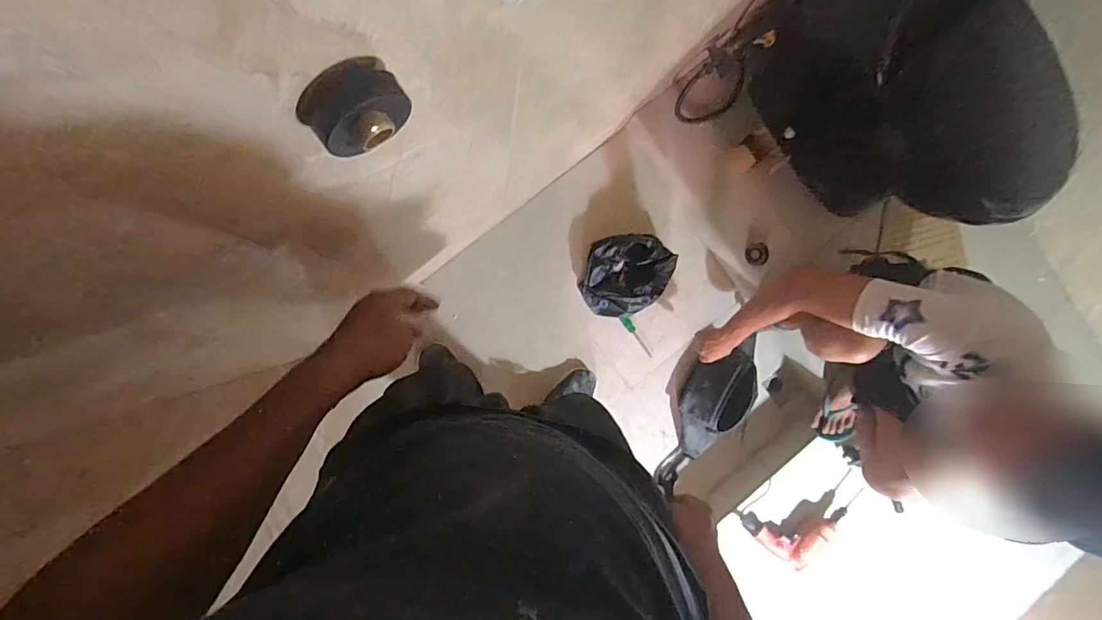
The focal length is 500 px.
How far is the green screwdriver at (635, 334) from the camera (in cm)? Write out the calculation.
Edge pixels: (624, 317), (650, 357)
Real span parallel to the image plane ≈ 14.1 cm
Span in pixels = sqrt((650 - 624)^2 + (357 - 317)^2) = 48 px
Depth = focal length * real span / span in pixels = 500 * 14.1 / 48 = 146.9 cm
